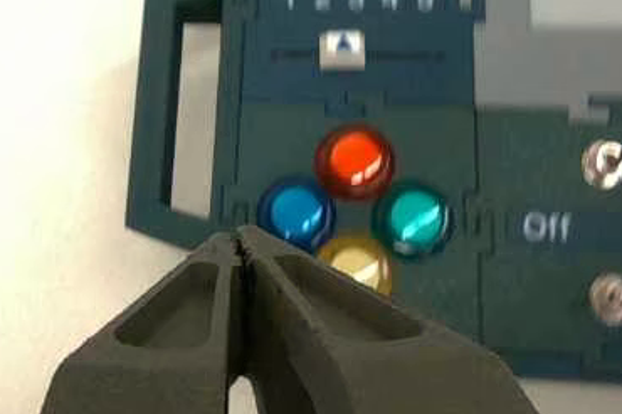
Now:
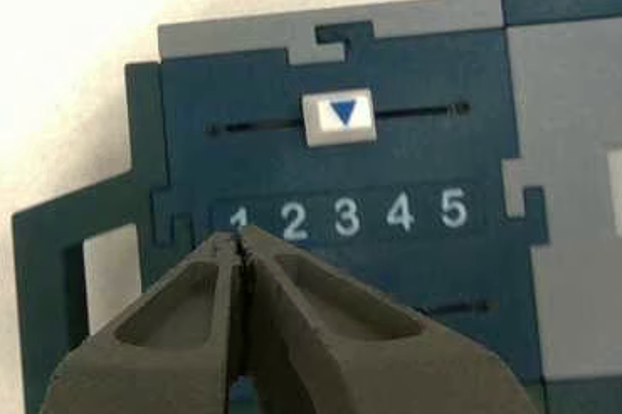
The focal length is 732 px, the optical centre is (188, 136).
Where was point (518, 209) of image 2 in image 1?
[467, 0]
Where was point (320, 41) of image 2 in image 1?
out of view
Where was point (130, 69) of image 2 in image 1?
out of view
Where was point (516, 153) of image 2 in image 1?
out of view
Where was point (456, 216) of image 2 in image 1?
out of view
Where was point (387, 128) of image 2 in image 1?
out of view
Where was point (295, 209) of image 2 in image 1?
out of view
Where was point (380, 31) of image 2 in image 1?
out of view
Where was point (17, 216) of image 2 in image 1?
out of view
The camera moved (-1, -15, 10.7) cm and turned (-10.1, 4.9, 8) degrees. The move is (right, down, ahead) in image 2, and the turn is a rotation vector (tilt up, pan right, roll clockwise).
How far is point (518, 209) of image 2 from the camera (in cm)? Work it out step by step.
Same point in image 1: (467, 0)
Lens distortion: small
Without the rotation = (467, 0) rotated by (10.1, -4.9, -8) degrees = (379, -168)
Parallax in y = -168 - 209 = -377 px
Pixels from centre = -168 - 136 = -304 px
Depth = (focal length × move down - pixels from centre × move ahead) / parallax = (732 × (-15) - (-304) × 10.7) / (-377) = (-10980 - (-3252.8)) / (-377) = -7727.2 / (-377) = 20.5 cm
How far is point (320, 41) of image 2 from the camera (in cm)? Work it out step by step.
Same point in image 1: out of view, so can't triangulate
Depth ≈ 20.9 cm
